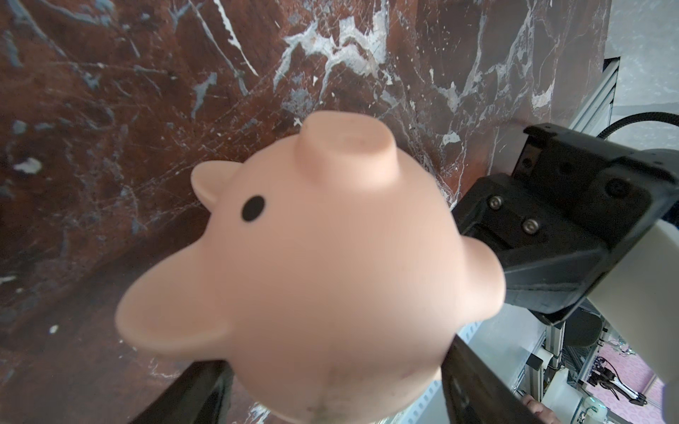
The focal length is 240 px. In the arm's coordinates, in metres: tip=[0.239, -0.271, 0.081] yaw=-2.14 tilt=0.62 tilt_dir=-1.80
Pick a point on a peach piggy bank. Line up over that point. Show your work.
Peach piggy bank: pixel (331, 280)
Going straight down, the gripper lands at: (338, 345)
Offset right in the image: about -0.015 m
Offset up in the image: about 0.042 m
Image right, in the arm's axes = (cos(yaw), sin(yaw)) = (cos(-2.14), sin(-2.14)) = (-0.539, -0.842)
Image up, in the arm's axes = (-sin(yaw), cos(yaw)) = (0.842, -0.539)
Move = offset right * image right + offset up * image up = -0.015 * (-0.539, -0.842) + 0.042 * (0.842, -0.539) = (0.043, -0.010) m
Goal = tip + move = (0.239, -0.271) + (0.043, -0.010) = (0.282, -0.281) m
Distance to move = sqrt(0.043^2 + (-0.010)^2) = 0.044 m
Lined up already (within 0.02 m)? 0.044 >= 0.02, so no
